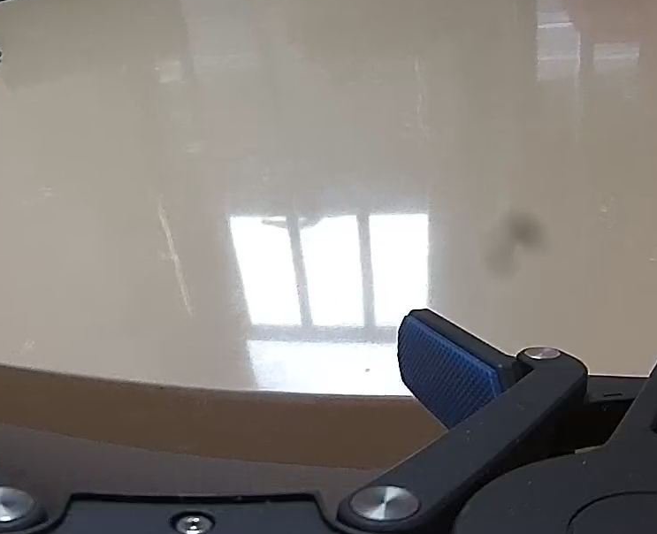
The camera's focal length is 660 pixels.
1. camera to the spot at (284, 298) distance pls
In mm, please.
237 mm.
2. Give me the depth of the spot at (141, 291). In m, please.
0.246 m.
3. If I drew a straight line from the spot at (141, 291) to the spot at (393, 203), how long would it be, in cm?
10.8 cm.
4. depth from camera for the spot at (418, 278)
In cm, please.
23.8 cm.
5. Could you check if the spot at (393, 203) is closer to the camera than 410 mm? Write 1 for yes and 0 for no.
1
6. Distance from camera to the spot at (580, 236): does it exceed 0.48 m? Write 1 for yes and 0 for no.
0
